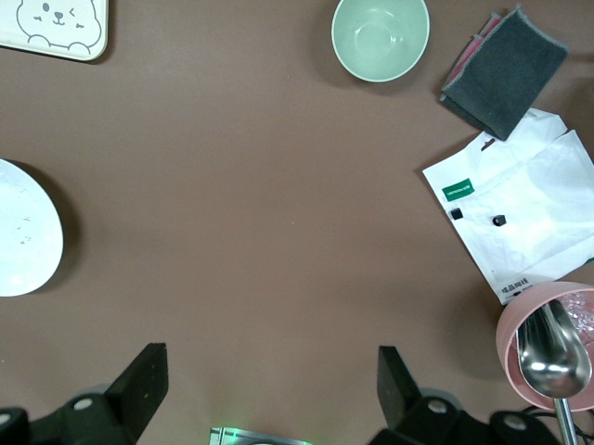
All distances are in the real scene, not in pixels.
Measure point 281,315 to point 267,269, straight line.
About 8.6 cm
How far is point 391,344 located from point 99,408?
About 56.9 cm
Distance of point 267,269 from the lens?
About 58.1 cm
Work out how far point 474,158 is from point 399,99.
About 14.1 cm
